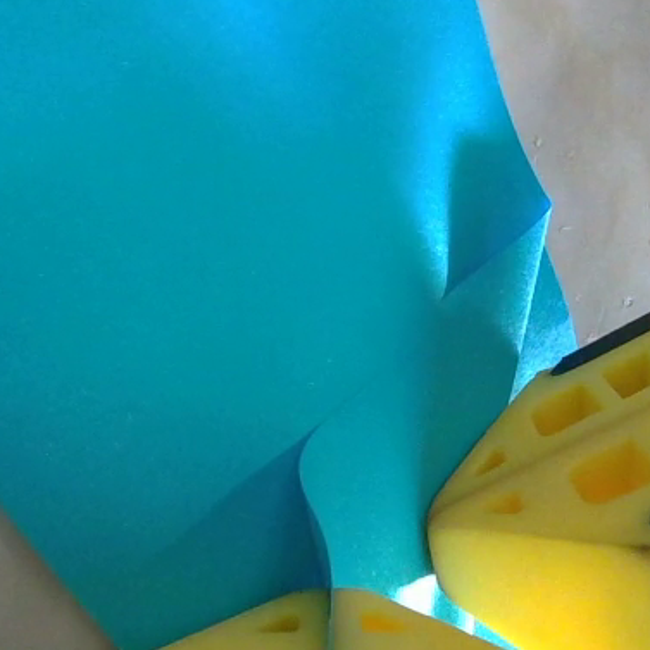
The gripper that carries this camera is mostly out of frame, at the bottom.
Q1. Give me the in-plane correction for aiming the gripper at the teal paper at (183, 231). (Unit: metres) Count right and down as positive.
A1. [-0.017, -0.053]

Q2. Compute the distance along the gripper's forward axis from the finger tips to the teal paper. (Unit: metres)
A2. 0.007

